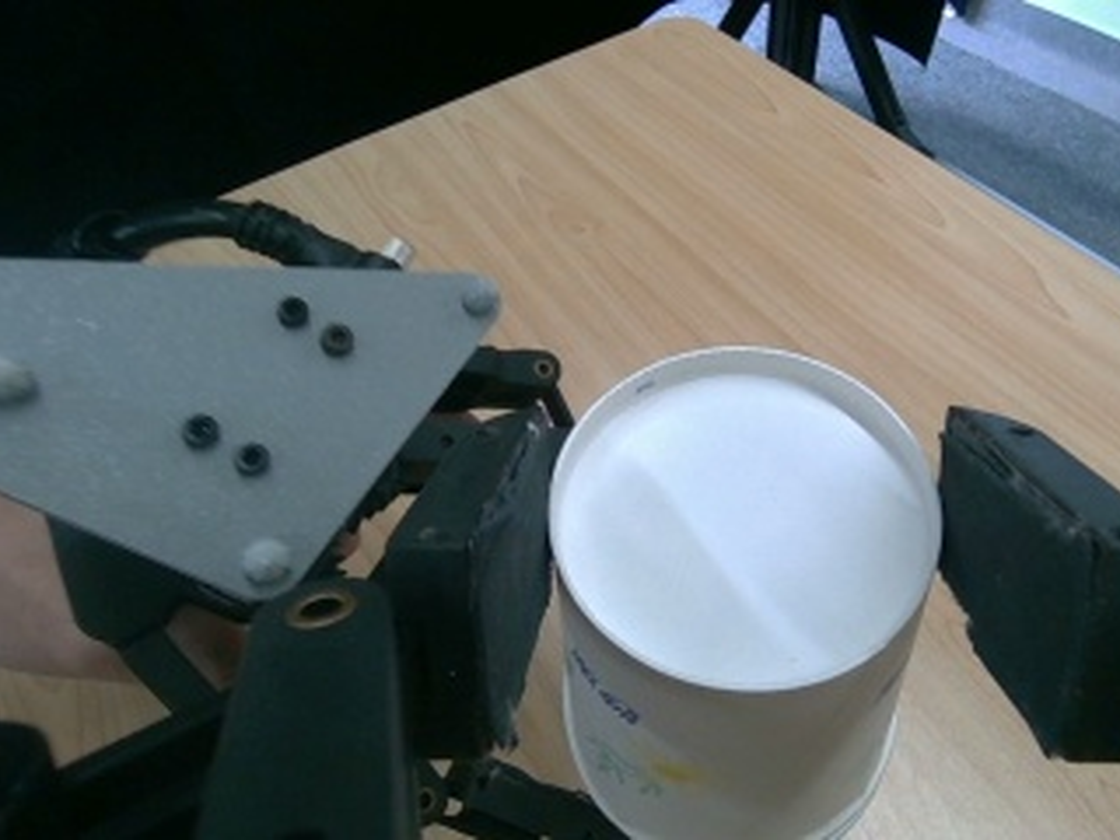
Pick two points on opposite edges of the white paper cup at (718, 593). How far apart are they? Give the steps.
Real size ≈ 4.3 cm
Endpoints: (561, 593), (925, 593)
Size in pixels = 925 − 561 = 364 px
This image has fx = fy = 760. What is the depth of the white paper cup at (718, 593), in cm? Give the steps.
Distance from the camera = focal length × real size ÷ size in pixels = 760 × 4.3 ÷ 364 = 9.0 cm
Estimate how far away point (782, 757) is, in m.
0.092
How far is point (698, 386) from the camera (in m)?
0.117
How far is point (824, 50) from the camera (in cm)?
167.3
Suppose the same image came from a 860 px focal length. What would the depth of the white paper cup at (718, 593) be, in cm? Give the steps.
Distance from the camera = focal length × real size ÷ size in pixels = 860 × 4.3 ÷ 364 = 10.2 cm
